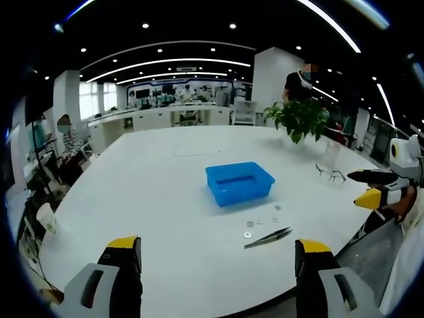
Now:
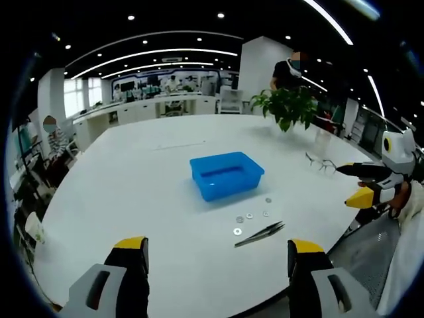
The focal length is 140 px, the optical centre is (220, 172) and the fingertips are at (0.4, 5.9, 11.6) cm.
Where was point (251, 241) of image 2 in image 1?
[260, 244]
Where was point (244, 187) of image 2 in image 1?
[256, 195]
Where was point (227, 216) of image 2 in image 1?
[238, 220]
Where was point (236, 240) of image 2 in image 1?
[246, 242]
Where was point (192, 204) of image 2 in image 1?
[205, 209]
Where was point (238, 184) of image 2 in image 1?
[250, 192]
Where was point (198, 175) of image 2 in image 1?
[213, 183]
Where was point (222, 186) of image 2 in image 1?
[234, 193]
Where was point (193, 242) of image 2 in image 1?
[205, 243]
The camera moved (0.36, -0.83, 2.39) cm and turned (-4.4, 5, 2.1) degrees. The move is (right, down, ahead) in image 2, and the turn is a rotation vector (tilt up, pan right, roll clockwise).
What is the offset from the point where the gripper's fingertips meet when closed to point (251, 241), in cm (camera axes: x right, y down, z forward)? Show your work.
Same point in image 1: (260, 244)
Lens distortion: too large to triangulate
Depth by eye ≈ 24.1 cm
Right of the camera ≈ 6.0 cm
Down from the camera ≈ 13.3 cm
Offset = (right, down, depth) − fingertips = (6.0, 13.3, 24.1) − (0.4, 5.9, 11.6) = (5.6, 7.4, 12.5) cm
If I closed now, would that point be between the fingertips? no
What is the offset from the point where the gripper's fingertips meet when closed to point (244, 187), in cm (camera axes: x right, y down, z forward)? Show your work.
Same point in image 1: (256, 195)
Lens distortion: small
Without the rotation = (256, 195) rotated by (4.4, -5, -2.1) degrees = (244, 183)
Disparity in y = 183 − 187 = -4 px, too small to triangulate
Depth by eye ≈ 35.0 cm
Right of the camera = (x − centre x) × depth ÷ focal length = (244 − 220) × 35.0 ÷ 140 = 6.0 cm
Down from the camera = (y − centre y) × depth ÷ focal length = (187 − 172) × 35.0 ÷ 140 = 3.8 cm
Offset = (right, down, depth) − fingertips = (6.0, 3.8, 35.0) − (0.4, 5.9, 11.6) = (5.6, -2.1, 23.4) cm
If I closed now, would that point be between the fingertips? no
